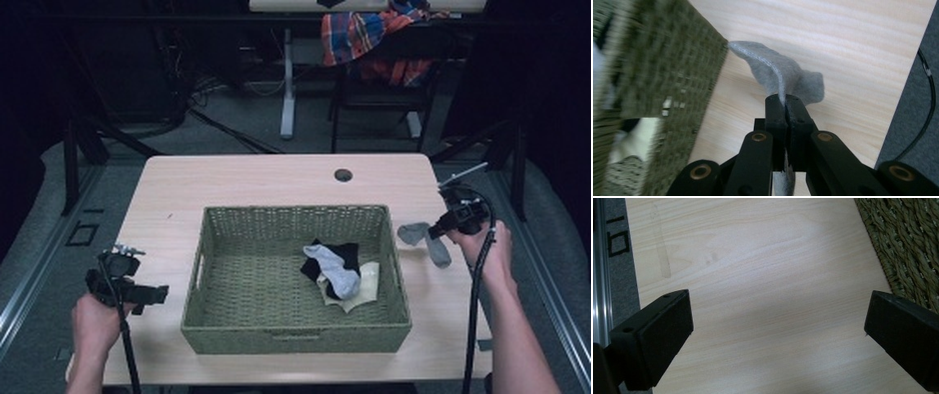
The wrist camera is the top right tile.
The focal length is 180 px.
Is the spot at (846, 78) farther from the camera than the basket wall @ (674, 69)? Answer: yes
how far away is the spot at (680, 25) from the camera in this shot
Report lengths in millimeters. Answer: 127 millimeters
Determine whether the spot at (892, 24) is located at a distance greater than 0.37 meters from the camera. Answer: no
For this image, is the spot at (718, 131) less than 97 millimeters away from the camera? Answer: no
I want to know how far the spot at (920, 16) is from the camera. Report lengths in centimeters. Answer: 17.2 centimeters
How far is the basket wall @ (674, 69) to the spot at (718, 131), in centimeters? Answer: 9.4 centimeters
